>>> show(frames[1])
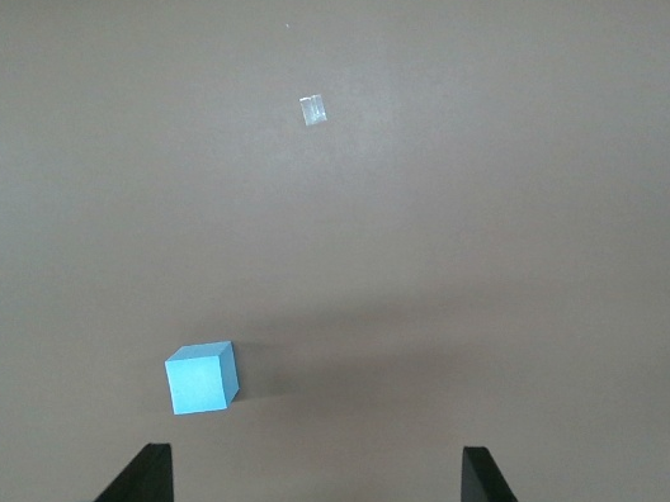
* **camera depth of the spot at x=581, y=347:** 573 mm
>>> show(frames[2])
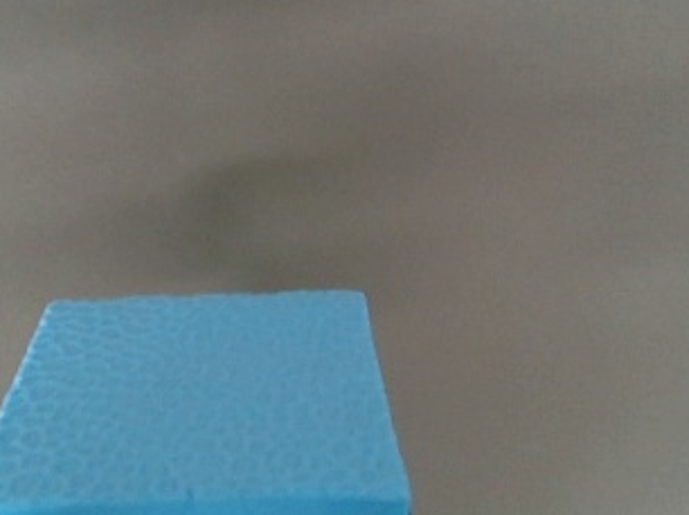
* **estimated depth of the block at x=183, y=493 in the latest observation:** 108 mm
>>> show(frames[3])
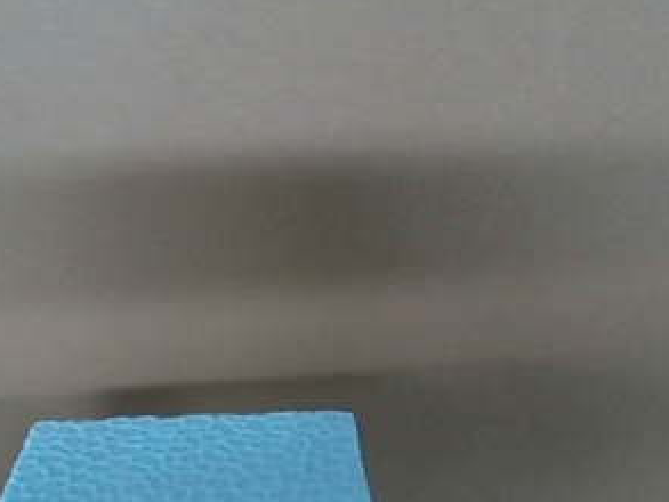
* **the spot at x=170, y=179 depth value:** 190 mm
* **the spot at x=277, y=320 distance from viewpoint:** 200 mm
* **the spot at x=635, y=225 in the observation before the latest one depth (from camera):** 310 mm
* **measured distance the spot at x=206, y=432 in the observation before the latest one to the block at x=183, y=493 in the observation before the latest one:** 13 mm
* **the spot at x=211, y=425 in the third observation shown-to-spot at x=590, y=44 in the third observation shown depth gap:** 40 mm
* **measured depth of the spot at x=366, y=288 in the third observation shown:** 202 mm
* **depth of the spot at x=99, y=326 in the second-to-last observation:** 151 mm
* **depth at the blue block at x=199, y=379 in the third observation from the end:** 532 mm
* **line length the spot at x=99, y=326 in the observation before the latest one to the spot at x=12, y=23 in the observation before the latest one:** 144 mm
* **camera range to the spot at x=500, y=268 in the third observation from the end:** 566 mm
